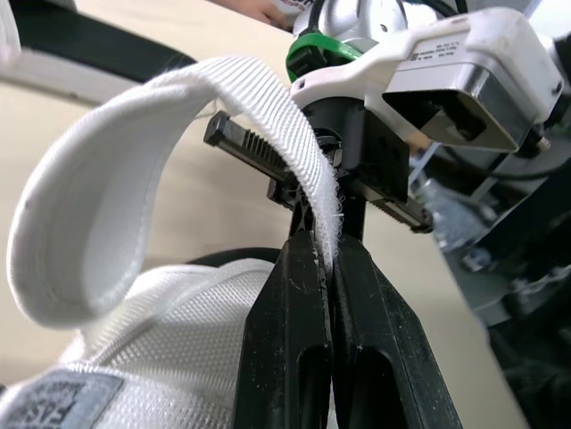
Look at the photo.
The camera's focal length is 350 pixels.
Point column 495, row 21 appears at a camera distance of 0.099 meters.
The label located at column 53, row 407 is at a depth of 0.077 meters.
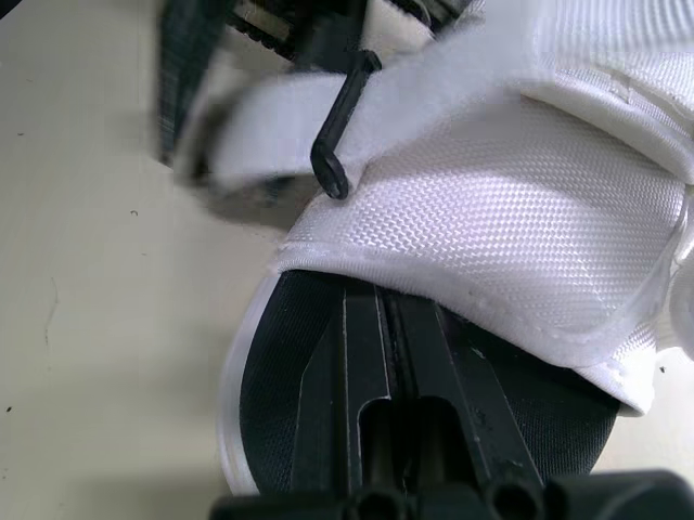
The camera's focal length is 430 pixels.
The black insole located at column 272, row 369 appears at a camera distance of 0.093 meters.
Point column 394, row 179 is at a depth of 0.085 meters.
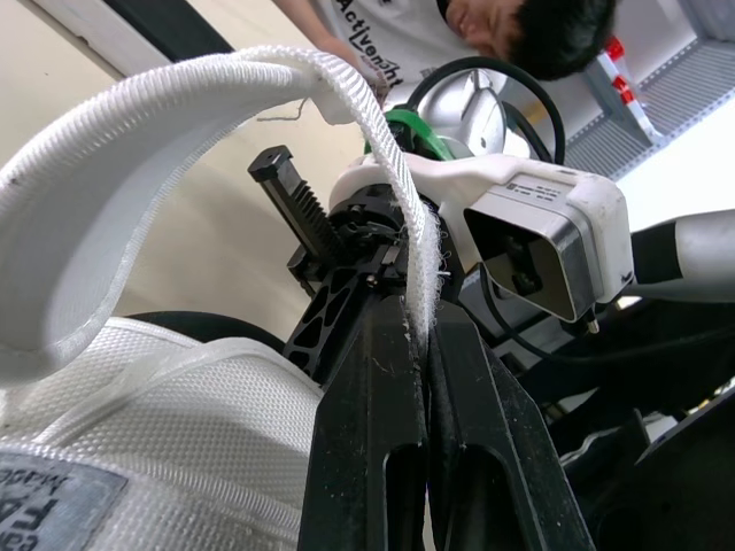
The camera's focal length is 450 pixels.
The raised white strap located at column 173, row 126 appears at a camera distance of 0.068 meters.
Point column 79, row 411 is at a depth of 0.084 meters.
